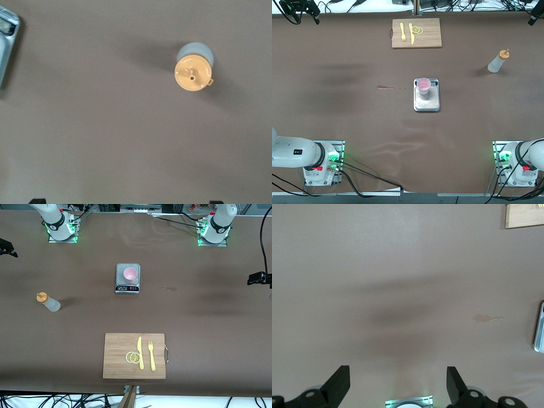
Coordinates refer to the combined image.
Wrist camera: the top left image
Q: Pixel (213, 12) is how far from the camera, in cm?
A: Pixel (213, 12) lies at roughly 51.2cm from the camera.
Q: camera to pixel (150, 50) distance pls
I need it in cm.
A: Looking through the camera, pixel (150, 50) is about 55.7cm away.
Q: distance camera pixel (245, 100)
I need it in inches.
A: The camera sees pixel (245, 100) at a depth of 21.3in.
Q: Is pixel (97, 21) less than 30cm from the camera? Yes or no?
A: no
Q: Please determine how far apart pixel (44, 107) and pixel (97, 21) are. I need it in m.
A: The distance of pixel (44, 107) from pixel (97, 21) is about 0.236m.
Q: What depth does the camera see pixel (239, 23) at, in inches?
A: Along the camera's viewing axis, pixel (239, 23) is 19.9in out.
